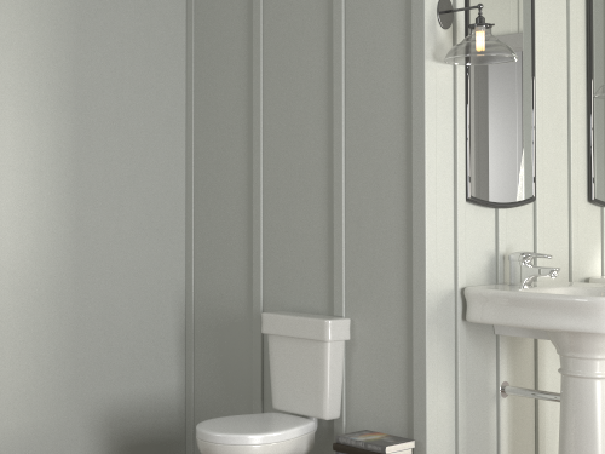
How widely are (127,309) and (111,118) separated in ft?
2.44

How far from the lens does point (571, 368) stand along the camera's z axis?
3588mm

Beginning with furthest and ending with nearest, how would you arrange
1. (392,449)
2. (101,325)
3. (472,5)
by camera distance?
(101,325) > (472,5) > (392,449)

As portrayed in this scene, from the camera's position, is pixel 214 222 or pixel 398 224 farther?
pixel 214 222

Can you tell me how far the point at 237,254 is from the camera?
4128 mm

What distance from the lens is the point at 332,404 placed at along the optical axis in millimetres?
3706

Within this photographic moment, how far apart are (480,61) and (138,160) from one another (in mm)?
1362

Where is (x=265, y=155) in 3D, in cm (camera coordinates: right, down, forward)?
(-14, -27, 402)

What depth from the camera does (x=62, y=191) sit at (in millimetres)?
3877

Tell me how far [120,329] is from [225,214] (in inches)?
23.8

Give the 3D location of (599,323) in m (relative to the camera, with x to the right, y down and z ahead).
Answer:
(0.87, 0.28, 3.33)

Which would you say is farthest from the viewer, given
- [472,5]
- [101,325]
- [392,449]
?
[101,325]

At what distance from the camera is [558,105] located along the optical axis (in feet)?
13.5

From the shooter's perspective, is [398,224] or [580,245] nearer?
[398,224]

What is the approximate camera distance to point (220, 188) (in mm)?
4188

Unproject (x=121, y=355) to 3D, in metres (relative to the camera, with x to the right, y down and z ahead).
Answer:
(-0.70, 0.49, 4.09)

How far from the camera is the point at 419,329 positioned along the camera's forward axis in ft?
11.6

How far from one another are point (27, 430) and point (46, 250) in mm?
649

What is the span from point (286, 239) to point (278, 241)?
4cm

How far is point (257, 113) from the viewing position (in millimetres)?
4033

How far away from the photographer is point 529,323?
11.4ft

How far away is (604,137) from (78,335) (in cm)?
218
